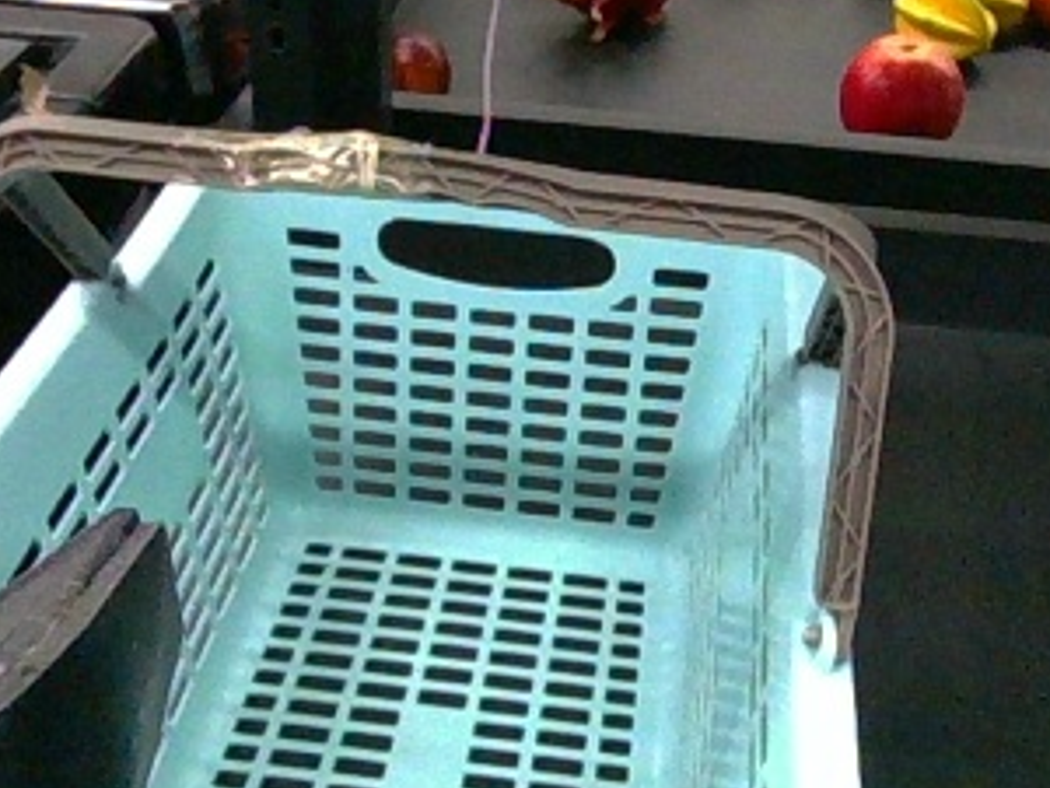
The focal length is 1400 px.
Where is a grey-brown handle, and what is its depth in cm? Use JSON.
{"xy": [22, 148], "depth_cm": 41.6}
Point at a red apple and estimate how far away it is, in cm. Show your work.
Location: (901, 82)
Edge pixels: (841, 80), (963, 90)
Apparent span = sqrt((963 - 841)**2 + (90 - 80)**2) = 122 px
Actual span ~ 9.4 cm
Distance from the camera = focal length * actual span / apparent span = 1400 * 9.4 / 122 = 107.9 cm
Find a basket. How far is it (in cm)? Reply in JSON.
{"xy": [498, 446], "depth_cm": 69.2}
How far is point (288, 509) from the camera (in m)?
0.711
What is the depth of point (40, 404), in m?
0.476
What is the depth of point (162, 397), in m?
0.574
